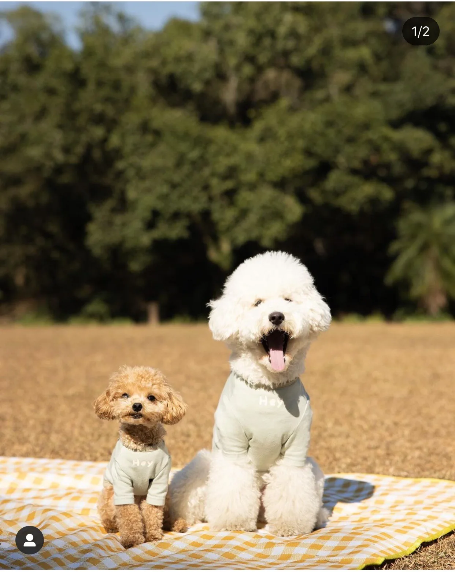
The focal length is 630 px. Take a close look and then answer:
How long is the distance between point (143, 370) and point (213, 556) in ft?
3.09

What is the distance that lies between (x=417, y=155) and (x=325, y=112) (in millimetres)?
2965

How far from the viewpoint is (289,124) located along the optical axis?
1482cm

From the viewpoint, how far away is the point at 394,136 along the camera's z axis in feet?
51.5

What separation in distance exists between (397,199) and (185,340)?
336 inches

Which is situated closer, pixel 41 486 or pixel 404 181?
pixel 41 486

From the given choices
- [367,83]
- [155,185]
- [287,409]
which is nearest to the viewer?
[287,409]

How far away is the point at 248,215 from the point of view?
14695mm

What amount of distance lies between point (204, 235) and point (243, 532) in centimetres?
1333

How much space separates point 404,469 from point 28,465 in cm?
265

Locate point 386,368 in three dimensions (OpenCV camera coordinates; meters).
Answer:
(2.23, 1.15, 8.77)

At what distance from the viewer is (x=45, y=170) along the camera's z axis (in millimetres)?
15172

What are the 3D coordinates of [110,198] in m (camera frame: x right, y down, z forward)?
(-3.06, -2.30, 16.38)

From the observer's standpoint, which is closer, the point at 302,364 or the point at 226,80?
the point at 302,364

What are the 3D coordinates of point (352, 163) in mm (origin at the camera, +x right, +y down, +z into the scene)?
(3009, -2938, 15008)

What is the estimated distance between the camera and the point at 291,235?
16.3 m

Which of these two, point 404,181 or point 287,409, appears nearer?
point 287,409

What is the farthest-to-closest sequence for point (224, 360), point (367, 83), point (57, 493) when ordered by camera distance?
point (367, 83)
point (224, 360)
point (57, 493)

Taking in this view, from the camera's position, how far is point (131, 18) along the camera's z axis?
1920 centimetres

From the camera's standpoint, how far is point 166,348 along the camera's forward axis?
11008mm

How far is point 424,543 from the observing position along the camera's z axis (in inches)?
119

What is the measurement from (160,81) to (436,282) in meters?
8.94

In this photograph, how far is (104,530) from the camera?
319 centimetres
